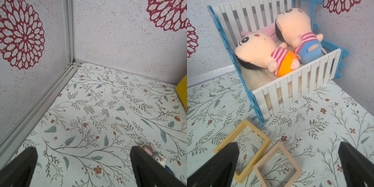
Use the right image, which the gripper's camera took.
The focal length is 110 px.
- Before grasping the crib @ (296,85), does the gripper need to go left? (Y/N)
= N
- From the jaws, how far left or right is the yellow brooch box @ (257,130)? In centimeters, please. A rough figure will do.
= left by 8
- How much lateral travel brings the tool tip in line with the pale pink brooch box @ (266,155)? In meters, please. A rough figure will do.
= left by 0.05
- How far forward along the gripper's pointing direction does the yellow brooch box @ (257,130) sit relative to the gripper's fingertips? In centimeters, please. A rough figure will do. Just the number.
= 13
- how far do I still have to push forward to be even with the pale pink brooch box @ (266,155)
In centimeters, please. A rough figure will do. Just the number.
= 8
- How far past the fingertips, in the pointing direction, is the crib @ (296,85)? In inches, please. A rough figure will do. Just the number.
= 8
